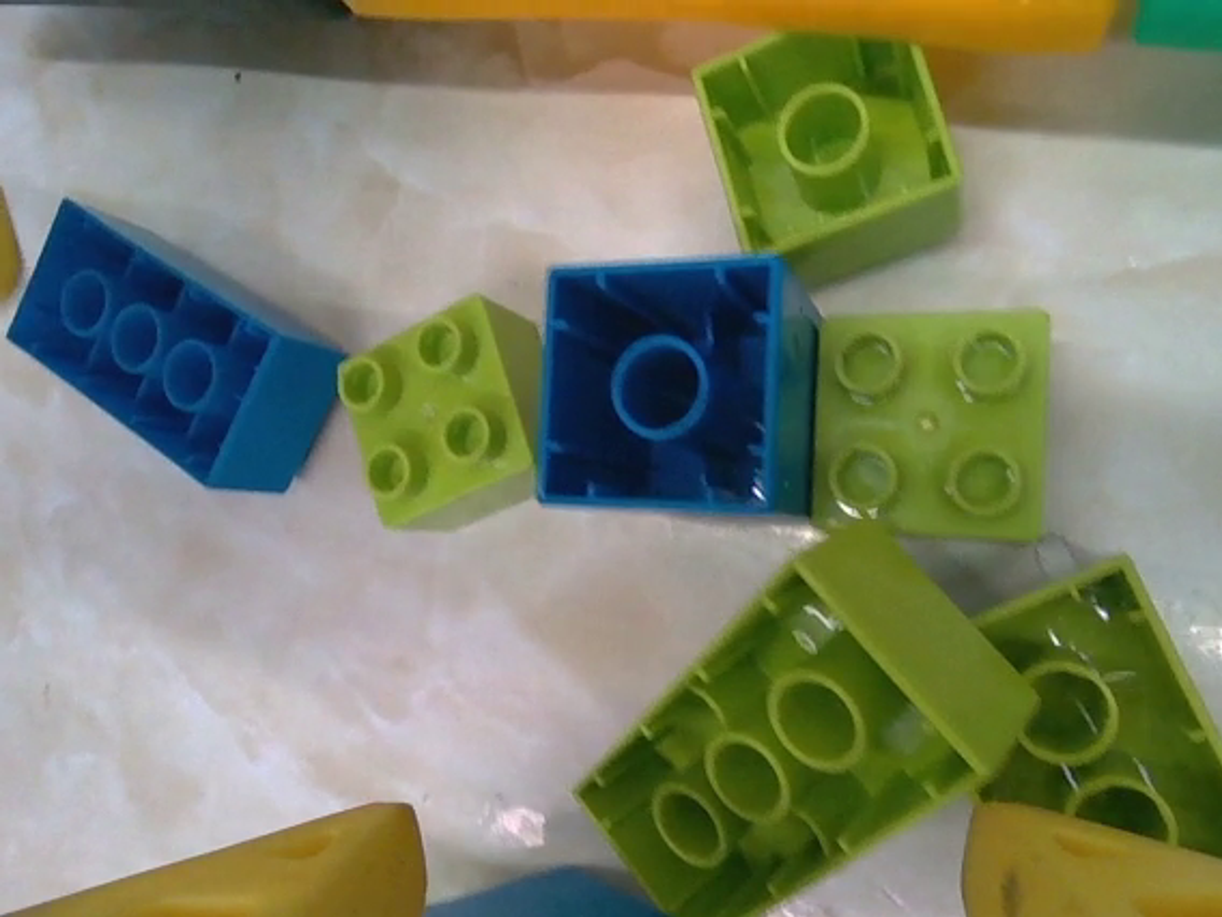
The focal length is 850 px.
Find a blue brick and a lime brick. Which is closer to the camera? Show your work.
Blue brick: at (211, 375), depth ≈ 16.5 cm
Lime brick: at (442, 399), depth ≈ 14.4 cm
Comparison: 14.4 < 16.5
Answer: lime brick
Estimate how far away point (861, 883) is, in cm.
13.9
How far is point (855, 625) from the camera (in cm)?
9.3
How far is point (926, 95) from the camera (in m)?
0.114
